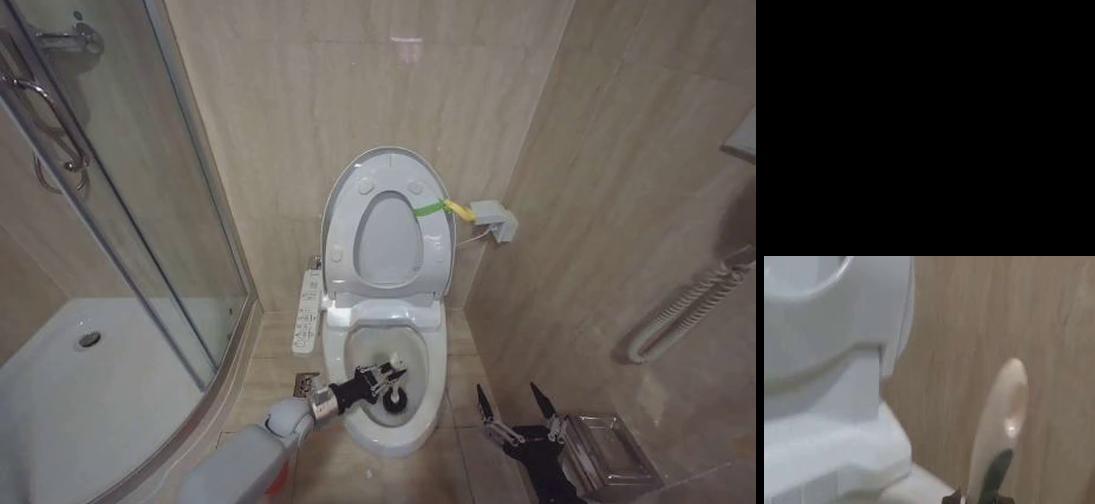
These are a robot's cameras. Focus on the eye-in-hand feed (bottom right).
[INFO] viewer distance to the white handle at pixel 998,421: 6.4 in.
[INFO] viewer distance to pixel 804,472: 12.5 in.
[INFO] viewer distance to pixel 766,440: 12.4 in.
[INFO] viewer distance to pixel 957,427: 29.6 in.
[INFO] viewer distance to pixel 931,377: 30.8 in.
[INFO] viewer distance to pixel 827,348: 13.7 in.
